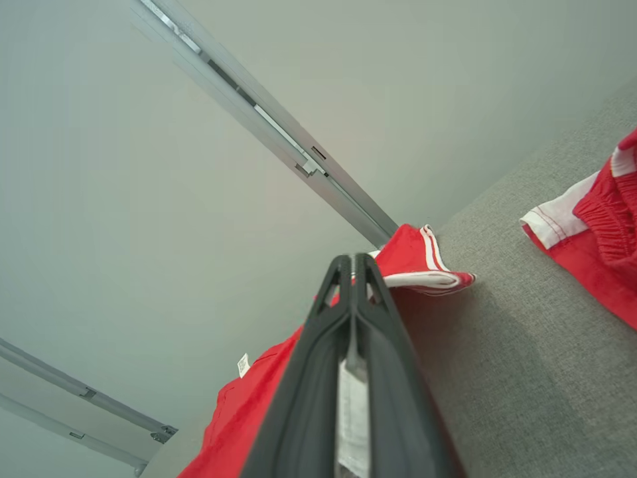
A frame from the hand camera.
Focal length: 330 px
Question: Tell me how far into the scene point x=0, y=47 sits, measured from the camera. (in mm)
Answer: Approximately 515 mm

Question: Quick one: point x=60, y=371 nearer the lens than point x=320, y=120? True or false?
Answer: False

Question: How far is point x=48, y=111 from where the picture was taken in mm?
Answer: Approximately 563 mm

